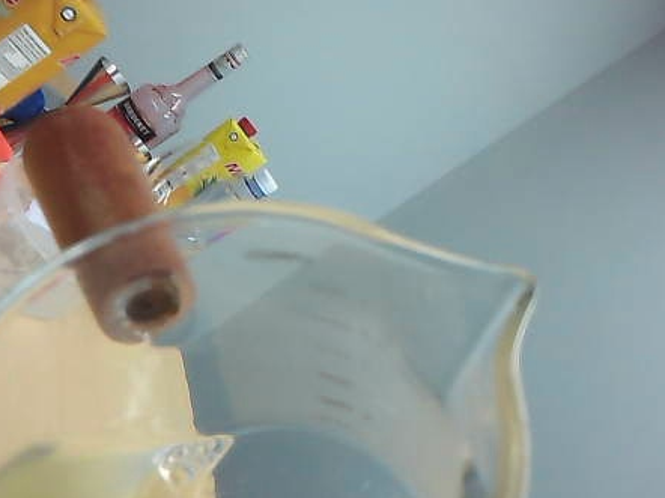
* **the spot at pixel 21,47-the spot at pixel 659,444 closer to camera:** The spot at pixel 21,47.
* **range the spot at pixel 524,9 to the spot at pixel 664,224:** 2.5 ft.
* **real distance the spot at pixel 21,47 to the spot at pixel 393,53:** 5.3 ft.
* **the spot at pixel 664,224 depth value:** 6.3 ft.
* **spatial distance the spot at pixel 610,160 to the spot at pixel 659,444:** 3.0 ft.
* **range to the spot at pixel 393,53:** 6.7 ft.
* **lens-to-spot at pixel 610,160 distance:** 7.0 ft.
